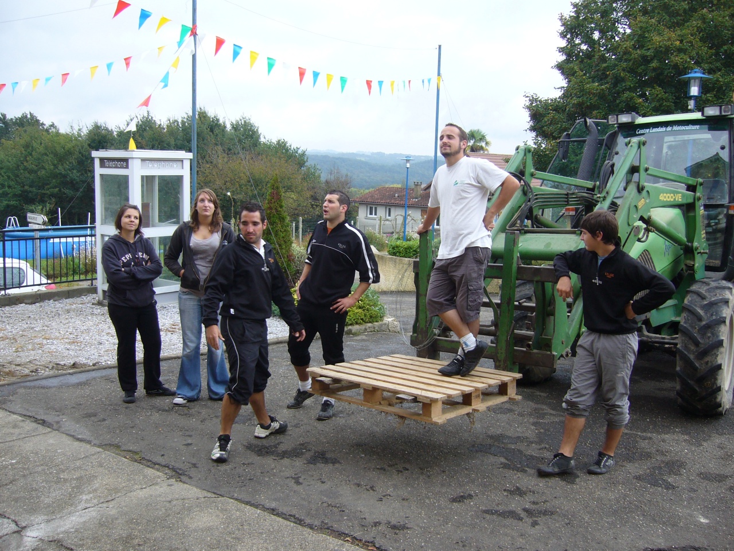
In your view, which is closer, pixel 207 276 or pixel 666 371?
pixel 207 276

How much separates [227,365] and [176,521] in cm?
387

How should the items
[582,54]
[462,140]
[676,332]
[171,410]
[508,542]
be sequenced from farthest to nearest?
[582,54]
[676,332]
[171,410]
[462,140]
[508,542]

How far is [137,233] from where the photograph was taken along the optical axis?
6.26 m

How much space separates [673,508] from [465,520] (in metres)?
1.33

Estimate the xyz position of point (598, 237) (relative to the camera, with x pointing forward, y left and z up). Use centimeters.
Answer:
(439, -152, 25)

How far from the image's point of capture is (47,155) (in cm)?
4603

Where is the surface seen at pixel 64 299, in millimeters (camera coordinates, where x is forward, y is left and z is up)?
(11016, 4983, -401)

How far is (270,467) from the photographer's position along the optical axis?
14.9 feet

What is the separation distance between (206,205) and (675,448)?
14.1 ft

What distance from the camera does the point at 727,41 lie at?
18.2 m

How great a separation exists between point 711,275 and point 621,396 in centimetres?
332

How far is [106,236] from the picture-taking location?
427 inches

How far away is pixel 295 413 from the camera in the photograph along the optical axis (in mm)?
5762

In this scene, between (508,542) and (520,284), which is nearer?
(508,542)

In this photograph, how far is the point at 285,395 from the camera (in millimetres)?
6309

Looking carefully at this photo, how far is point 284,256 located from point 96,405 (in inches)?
242

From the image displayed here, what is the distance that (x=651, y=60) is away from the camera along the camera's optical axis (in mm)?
18594

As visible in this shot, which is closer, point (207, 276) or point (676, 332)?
point (207, 276)

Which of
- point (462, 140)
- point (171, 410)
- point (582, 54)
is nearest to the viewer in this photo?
point (462, 140)

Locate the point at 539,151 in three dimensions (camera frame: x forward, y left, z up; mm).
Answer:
(20906, -5405, 3881)

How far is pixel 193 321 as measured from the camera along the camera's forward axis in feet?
19.6

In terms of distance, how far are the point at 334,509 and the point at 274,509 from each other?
0.35 meters
